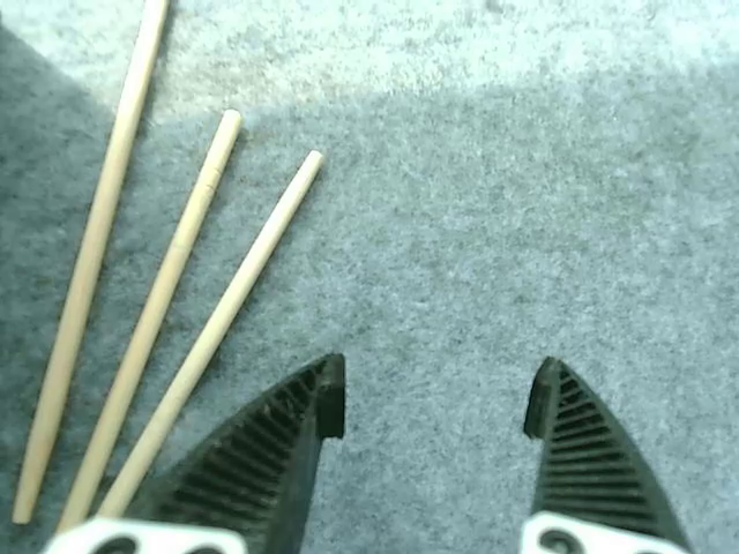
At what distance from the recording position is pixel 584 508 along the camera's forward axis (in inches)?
3.18

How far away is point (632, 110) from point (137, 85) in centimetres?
16.9

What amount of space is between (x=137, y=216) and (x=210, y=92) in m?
0.05

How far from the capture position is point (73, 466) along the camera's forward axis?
13.5cm

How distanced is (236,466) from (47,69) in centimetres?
14.1

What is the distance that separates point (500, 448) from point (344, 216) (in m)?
0.08

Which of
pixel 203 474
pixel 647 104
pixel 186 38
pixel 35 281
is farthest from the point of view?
pixel 647 104

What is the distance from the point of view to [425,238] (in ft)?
0.54

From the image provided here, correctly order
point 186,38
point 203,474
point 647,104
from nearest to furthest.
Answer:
point 203,474 < point 186,38 < point 647,104

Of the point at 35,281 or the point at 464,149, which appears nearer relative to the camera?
the point at 35,281

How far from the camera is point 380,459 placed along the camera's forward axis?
0.482 ft

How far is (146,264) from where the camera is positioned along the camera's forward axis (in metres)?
0.15

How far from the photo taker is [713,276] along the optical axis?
0.18 m

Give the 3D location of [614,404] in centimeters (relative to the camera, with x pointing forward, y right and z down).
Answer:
(16.4, 7.4, 3.9)

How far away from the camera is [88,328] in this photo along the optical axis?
14.3 cm

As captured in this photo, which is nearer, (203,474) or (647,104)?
(203,474)

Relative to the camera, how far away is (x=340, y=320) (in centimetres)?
15.4

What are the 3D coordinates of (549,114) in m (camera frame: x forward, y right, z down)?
(0.185, 0.061, -0.058)

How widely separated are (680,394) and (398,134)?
124mm

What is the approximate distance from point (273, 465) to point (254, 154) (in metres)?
0.10

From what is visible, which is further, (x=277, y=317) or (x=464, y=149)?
(x=464, y=149)

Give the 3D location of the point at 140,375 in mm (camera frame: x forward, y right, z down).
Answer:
(142, -64, 26)

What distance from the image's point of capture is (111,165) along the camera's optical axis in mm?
150
